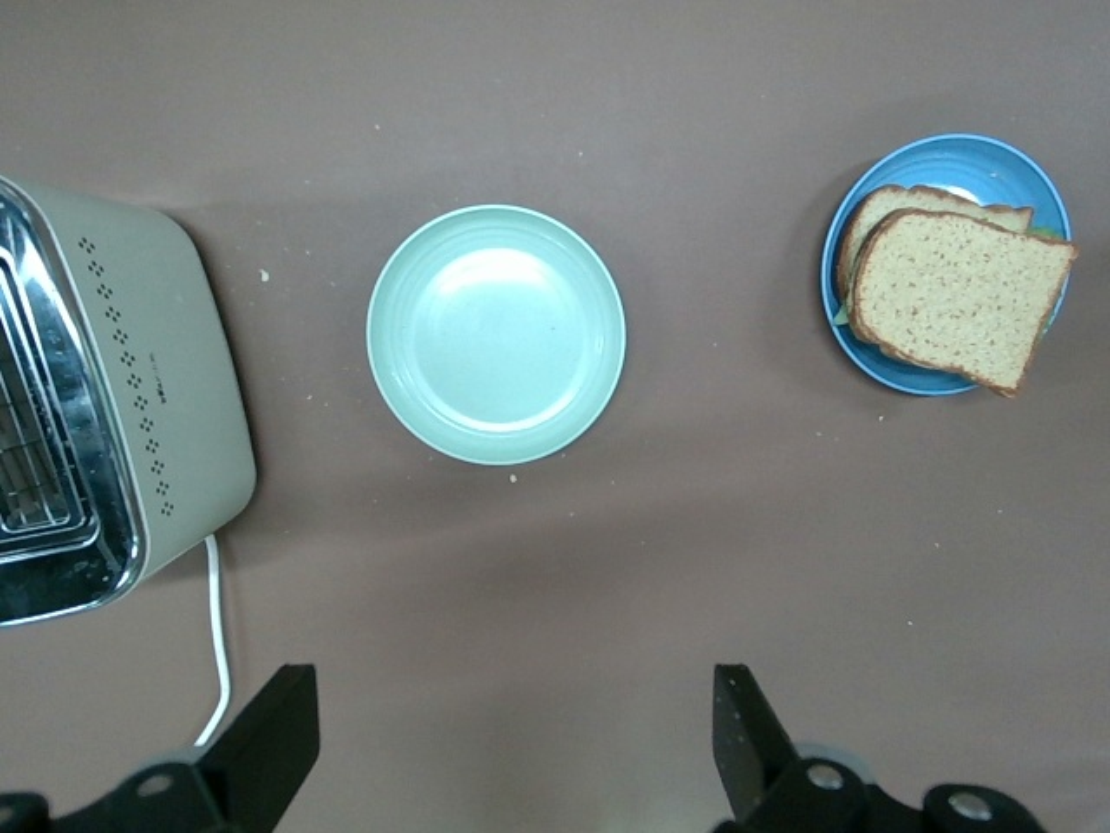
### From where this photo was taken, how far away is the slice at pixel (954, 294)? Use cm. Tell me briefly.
About 48.6 cm.

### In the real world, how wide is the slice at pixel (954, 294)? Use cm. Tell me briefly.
It's about 14.4 cm across.

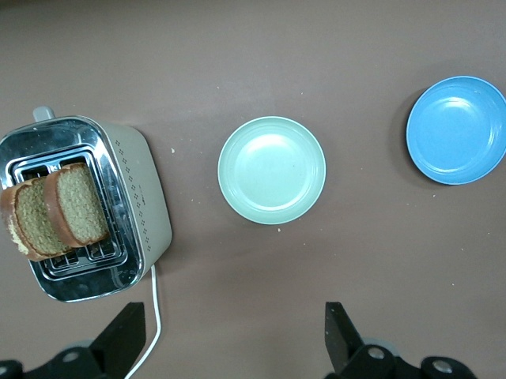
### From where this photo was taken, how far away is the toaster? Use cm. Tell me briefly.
About 41.9 cm.

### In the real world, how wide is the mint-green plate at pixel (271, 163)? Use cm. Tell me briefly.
It's about 19.8 cm across.

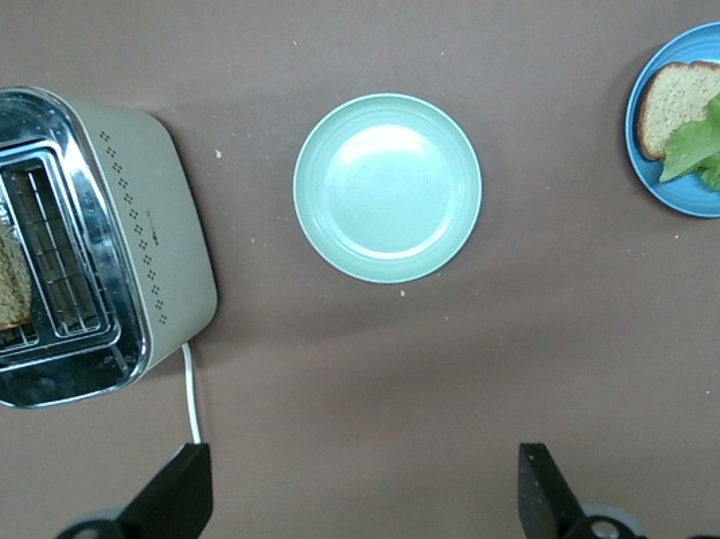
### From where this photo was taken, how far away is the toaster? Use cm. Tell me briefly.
About 39.3 cm.

